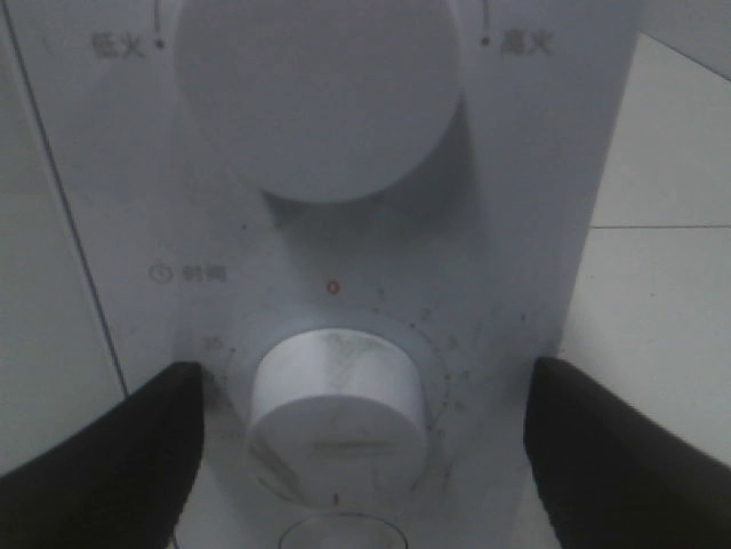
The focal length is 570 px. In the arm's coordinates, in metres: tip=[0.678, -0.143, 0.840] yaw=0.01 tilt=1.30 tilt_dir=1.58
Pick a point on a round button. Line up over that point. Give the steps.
Round button: pixel (337, 532)
Where the gripper would land: (366, 400)
Offset right in the image ≈ -0.006 m
Offset up in the image ≈ 0.001 m
Image right, in the arm's axes = (cos(yaw), sin(yaw)) = (cos(0.01), sin(0.01)) = (1.000, 0.010)
Image up, in the arm's axes = (-sin(yaw), cos(yaw)) = (-0.010, 1.000)
Move = offset right × image right + offset up × image up = -0.006 × (1.000, 0.010) + 0.001 × (-0.010, 1.000) = (-0.006, 0.001) m
Goal = tip + move = (0.678, -0.143) + (-0.006, 0.001) = (0.672, -0.142) m
Distance to move = √((-0.006)² + 0.001²) = 0.006 m
Lined up to begin with (within 0.02 m)? 0.006 < 0.02, so yes
